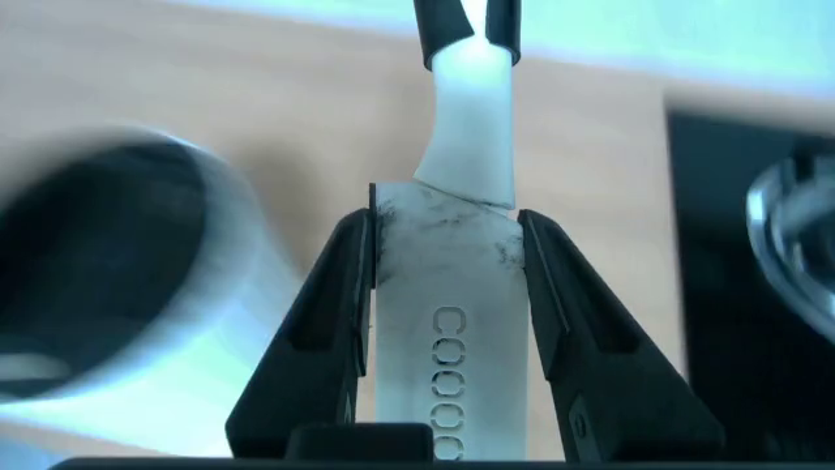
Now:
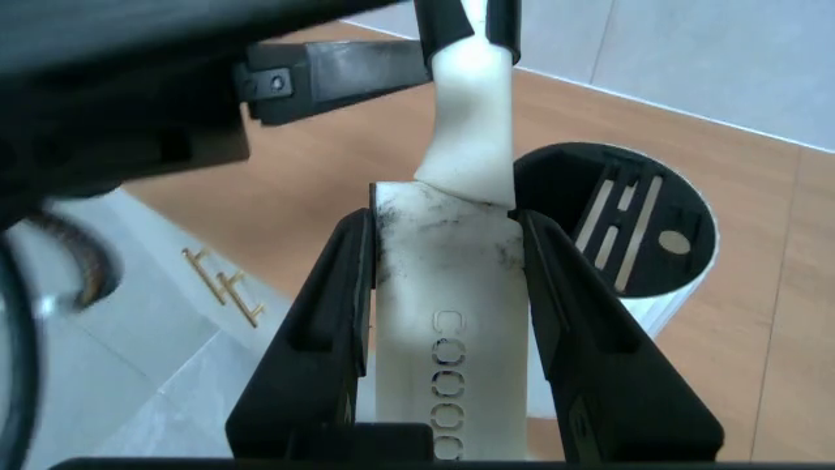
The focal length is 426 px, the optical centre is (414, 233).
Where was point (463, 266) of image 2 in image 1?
moved
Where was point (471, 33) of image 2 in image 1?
moved
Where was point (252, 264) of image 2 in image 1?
out of view
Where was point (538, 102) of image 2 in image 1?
[253, 61]
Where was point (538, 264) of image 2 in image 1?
on the gripper
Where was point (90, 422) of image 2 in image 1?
out of view
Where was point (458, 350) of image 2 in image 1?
moved
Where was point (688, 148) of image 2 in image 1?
[409, 89]
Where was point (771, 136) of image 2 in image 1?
hidden
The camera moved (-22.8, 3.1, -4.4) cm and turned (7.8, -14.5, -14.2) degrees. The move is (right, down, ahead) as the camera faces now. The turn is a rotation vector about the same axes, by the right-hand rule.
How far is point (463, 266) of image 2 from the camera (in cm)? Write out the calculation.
Same point in image 1: it moved, so can't triangulate
Depth by eye ~ 12.2 cm
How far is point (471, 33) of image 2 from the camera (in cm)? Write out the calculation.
Same point in image 1: it moved, so can't triangulate
Depth by eye ~ 12.7 cm
